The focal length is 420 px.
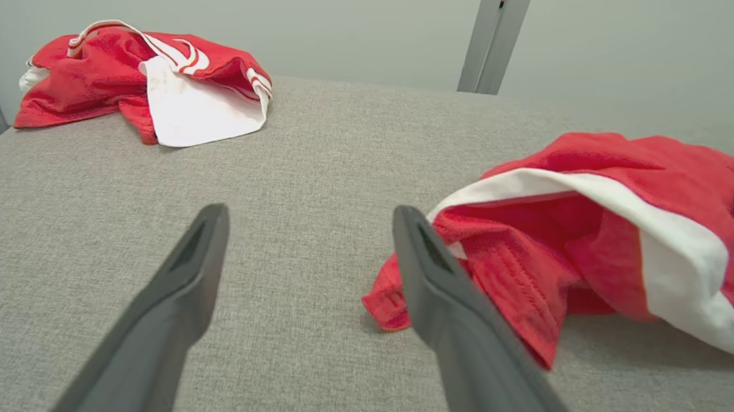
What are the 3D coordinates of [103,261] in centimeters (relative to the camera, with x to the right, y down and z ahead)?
(-14.8, 3.2, 21.5)

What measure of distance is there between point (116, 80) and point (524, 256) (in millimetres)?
338

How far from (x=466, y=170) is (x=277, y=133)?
0.495ft

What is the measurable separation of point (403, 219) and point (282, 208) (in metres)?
0.174

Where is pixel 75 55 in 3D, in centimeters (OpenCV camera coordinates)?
(-26.6, -13.9, 33.9)

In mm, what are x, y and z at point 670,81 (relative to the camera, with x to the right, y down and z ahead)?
(521, -216, 789)

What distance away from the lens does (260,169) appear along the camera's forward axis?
0.963 ft

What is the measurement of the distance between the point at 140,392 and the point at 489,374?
2.14 inches

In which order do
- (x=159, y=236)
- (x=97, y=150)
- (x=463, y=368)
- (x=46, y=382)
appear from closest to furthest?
(x=463, y=368) → (x=46, y=382) → (x=159, y=236) → (x=97, y=150)

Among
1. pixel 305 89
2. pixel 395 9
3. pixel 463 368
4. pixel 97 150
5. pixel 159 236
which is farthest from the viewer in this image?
pixel 395 9

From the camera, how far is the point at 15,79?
0.738 metres

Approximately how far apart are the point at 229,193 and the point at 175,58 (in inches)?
6.26

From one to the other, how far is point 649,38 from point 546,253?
2.390 ft

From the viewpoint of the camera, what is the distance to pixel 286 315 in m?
0.209

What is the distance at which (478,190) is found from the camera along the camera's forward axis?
19.4 cm

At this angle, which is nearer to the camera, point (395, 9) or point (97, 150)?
point (97, 150)

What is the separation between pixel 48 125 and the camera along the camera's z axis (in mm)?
322

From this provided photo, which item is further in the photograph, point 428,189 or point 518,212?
point 428,189

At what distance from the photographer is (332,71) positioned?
2.493 feet

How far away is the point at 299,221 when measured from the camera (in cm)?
25.9

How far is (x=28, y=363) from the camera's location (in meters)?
0.169

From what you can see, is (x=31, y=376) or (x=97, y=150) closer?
(x=31, y=376)

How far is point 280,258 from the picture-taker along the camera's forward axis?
234mm
